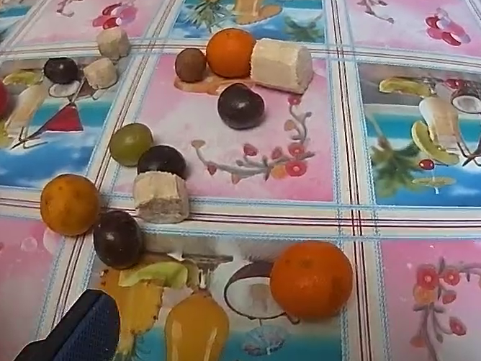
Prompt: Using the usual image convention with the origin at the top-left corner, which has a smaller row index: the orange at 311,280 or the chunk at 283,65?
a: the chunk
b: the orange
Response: a

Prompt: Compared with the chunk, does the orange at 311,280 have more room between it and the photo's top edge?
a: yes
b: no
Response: a

